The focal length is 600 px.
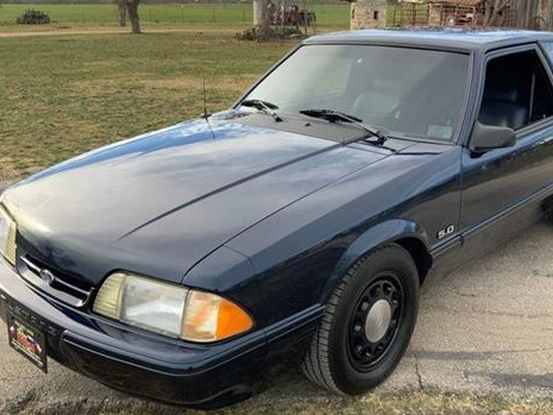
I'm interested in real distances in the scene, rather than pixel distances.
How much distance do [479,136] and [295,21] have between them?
1449 inches

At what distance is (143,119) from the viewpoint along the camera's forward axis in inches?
372

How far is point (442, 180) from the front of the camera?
2.77m

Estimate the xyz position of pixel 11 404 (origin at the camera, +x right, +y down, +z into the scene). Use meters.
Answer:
(-1.16, 0.86, 2.64)

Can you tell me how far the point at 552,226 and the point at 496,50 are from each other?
192 centimetres

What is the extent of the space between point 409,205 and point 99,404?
161 centimetres

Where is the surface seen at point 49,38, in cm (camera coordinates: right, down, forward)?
(-1173, -872, 3193)

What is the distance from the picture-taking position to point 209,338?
2000 millimetres

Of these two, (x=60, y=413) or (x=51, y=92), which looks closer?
(x=60, y=413)

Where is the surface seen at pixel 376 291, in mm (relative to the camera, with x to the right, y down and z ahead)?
(429, 362, 2532)

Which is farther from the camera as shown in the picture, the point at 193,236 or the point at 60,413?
the point at 60,413

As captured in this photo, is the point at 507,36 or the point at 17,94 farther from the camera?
the point at 17,94

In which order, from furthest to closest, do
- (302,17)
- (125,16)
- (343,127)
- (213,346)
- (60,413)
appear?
(125,16), (302,17), (343,127), (60,413), (213,346)

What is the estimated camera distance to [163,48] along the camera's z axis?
1028 inches

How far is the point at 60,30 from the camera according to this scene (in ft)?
140

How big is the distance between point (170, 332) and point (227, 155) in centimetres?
110

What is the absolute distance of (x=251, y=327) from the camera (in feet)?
6.76

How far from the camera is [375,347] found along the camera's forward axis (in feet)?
8.62

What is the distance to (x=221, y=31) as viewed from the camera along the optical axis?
41191mm

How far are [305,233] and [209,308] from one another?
45 cm

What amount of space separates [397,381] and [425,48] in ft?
5.98

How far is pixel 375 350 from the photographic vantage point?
8.65ft

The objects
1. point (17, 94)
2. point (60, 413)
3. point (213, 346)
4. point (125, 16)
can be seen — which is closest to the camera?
point (213, 346)
